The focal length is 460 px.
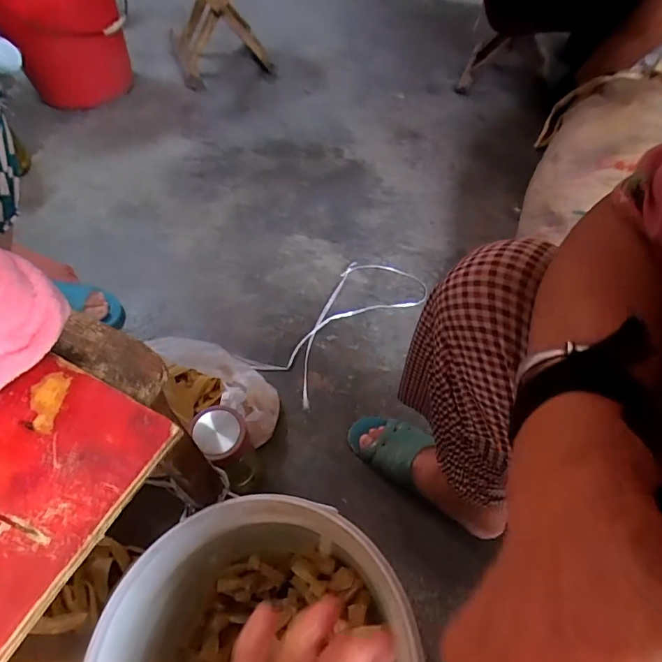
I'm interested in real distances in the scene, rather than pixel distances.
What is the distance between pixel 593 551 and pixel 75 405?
0.869 ft

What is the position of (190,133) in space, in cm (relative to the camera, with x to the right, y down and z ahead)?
(-33.8, -47.8, 110.8)

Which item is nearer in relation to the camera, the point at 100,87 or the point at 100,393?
the point at 100,393

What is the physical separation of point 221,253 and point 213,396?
0.329 meters

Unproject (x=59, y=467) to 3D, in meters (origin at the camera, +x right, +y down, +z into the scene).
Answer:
(-0.147, 0.074, 0.248)

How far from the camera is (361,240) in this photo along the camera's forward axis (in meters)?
0.969

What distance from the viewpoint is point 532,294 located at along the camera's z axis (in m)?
0.330

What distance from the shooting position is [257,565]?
562mm

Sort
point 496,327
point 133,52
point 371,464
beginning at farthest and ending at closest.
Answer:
point 133,52 → point 371,464 → point 496,327

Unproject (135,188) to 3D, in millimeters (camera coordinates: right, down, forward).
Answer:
(-434, -316, 1022)

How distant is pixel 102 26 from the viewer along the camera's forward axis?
110.5 cm

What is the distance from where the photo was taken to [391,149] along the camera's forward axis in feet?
3.775

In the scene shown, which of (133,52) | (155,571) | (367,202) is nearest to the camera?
(155,571)

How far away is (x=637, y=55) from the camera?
1.097 m

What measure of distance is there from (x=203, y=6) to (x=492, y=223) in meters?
0.950

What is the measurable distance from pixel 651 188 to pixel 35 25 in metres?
1.350

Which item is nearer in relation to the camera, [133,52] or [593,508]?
[593,508]

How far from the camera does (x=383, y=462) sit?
2.207 feet

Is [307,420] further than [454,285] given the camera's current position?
Yes

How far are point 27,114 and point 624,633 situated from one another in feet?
4.752

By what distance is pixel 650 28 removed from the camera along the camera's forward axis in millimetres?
1022

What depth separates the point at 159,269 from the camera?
900 millimetres

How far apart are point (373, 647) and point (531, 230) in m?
0.796
